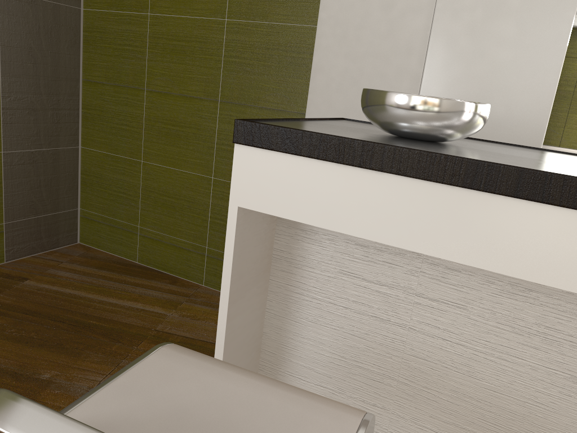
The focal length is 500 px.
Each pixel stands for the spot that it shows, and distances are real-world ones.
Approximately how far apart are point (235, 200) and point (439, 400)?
70 cm

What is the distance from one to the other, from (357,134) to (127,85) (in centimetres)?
221

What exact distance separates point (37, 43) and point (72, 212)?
3.48 feet

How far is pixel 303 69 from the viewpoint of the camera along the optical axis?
2.45 m

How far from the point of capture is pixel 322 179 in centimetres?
104

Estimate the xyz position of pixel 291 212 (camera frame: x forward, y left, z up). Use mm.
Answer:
(1086, -7, 8)

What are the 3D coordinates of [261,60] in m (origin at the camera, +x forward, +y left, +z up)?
(2.54, 0.14, 0.80)

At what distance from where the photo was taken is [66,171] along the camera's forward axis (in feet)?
10.4

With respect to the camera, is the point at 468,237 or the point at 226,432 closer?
the point at 226,432

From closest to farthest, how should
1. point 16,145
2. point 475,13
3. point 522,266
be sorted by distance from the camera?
1. point 522,266
2. point 475,13
3. point 16,145

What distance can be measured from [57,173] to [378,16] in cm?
215

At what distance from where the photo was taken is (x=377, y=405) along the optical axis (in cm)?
130

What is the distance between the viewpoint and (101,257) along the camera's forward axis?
320 centimetres

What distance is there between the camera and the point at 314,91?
8.01 ft

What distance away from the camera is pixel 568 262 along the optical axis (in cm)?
86

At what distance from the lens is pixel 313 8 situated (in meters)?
2.37

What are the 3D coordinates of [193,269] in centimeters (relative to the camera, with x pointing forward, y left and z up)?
(299, 57, -32)

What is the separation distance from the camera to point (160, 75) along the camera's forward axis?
9.34 feet

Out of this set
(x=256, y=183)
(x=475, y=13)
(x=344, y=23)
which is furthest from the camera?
(x=344, y=23)

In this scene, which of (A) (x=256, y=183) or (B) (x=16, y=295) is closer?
(A) (x=256, y=183)

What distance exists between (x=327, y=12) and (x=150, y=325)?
1.72m

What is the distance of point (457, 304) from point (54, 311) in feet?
6.70
